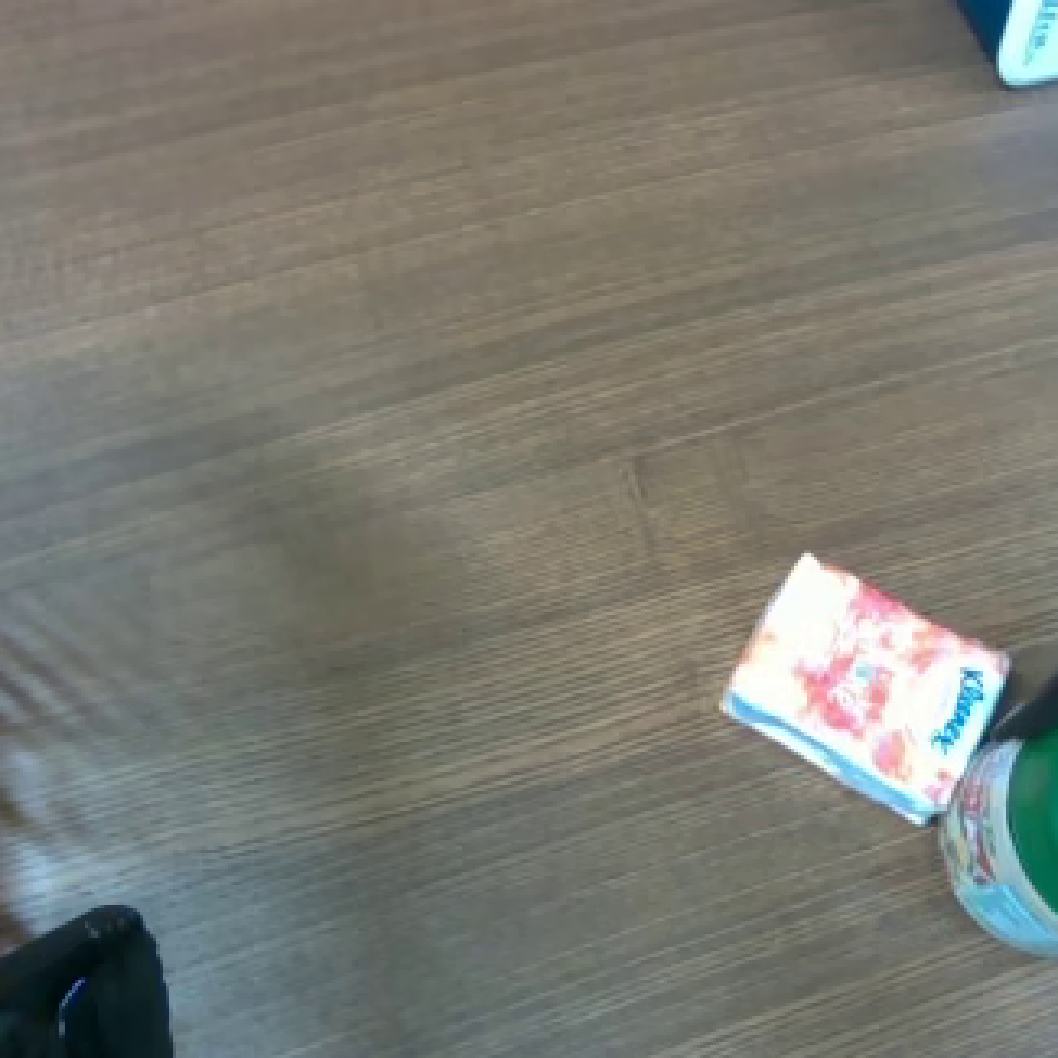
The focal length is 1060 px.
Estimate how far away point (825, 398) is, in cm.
38.1
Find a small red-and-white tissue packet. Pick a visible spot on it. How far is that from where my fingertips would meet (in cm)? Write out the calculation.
Where the fingertips would meet: at (663, 963), depth ≈ 9.5 cm
Small red-and-white tissue packet: at (861, 685), depth ≈ 31.6 cm
Forward = object depth − fingertip depth = 31.6 − 9.5 = 22.1 cm
Right of the fingertips ≈ 5.7 cm
Down from the fingertips ≈ -0.5 cm
Total distance = √(forward² + right² + down²) = √(22.1² + 5.7² + (-0.5)²) = 22.8 cm
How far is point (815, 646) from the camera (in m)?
0.320
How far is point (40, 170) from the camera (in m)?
0.394
